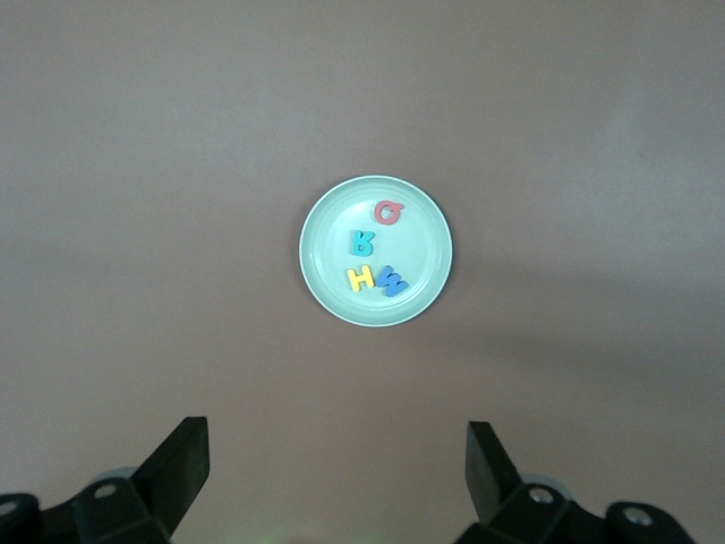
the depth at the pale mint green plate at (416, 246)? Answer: Approx. 59.0cm.
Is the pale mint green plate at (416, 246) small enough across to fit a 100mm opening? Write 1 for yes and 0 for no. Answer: 0
